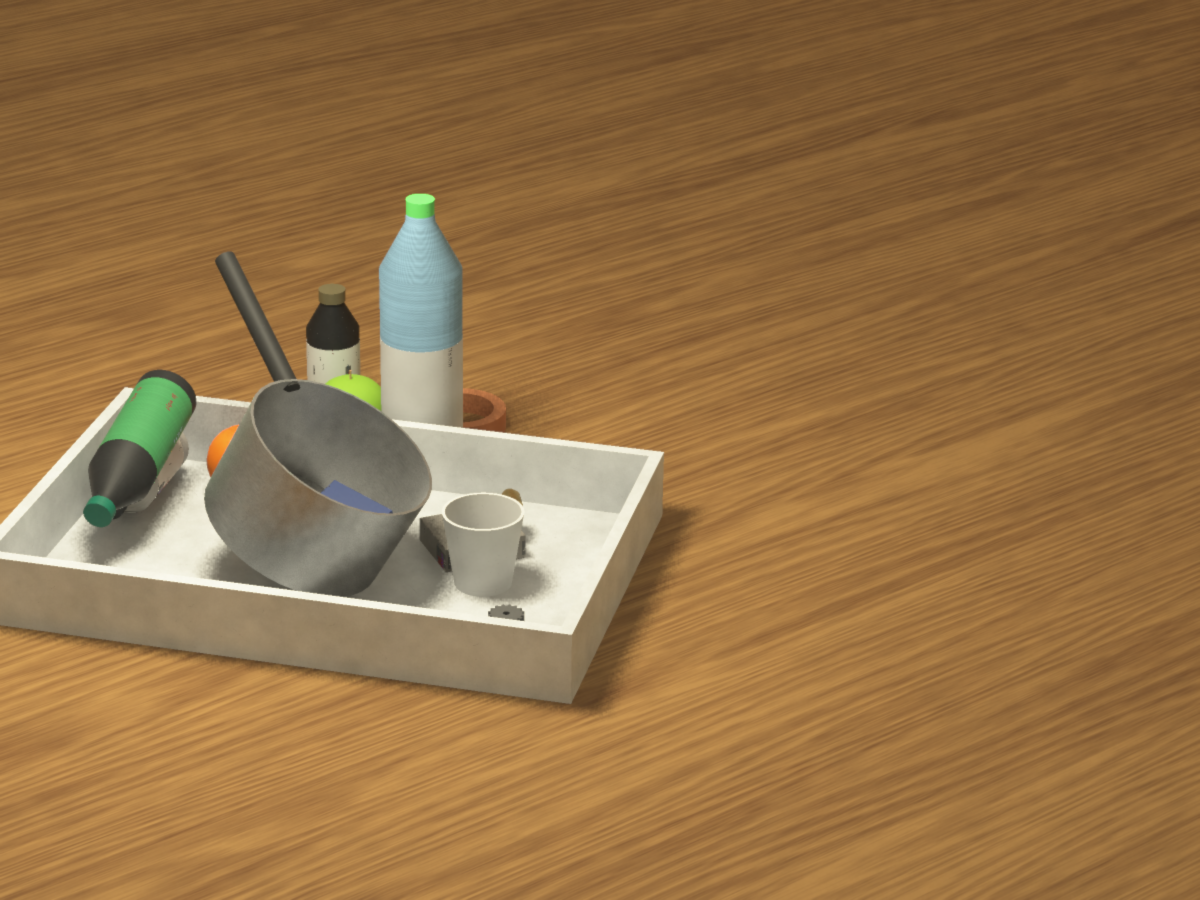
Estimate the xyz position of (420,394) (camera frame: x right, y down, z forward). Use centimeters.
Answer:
(-19.1, -5.9, 324.2)

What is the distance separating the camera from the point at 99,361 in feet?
11.673

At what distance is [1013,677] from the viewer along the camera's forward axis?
2939 millimetres

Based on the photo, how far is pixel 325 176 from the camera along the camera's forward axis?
4105 millimetres

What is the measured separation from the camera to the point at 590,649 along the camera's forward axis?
2941 mm

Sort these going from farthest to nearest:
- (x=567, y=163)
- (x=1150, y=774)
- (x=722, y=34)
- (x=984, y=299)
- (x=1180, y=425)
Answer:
(x=722, y=34) → (x=567, y=163) → (x=984, y=299) → (x=1180, y=425) → (x=1150, y=774)

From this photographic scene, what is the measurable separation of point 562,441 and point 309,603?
0.423 meters

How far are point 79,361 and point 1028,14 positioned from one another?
6.116 ft

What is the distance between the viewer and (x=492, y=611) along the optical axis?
9.843ft

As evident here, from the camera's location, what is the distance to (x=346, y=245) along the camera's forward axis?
3888mm

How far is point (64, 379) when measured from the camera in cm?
351.2

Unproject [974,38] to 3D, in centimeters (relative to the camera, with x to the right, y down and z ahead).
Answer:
(57.3, -63.0, 467.4)

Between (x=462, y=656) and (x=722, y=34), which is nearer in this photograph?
(x=462, y=656)

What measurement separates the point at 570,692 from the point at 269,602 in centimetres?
30.1

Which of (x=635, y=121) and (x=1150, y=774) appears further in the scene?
(x=635, y=121)

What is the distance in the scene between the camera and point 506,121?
14.136 ft

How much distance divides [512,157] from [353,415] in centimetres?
113.0

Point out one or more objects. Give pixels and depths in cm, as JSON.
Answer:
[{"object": "bottle", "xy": [138, 444], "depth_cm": 310.5}, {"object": "cup", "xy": [483, 541], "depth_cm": 302.0}]
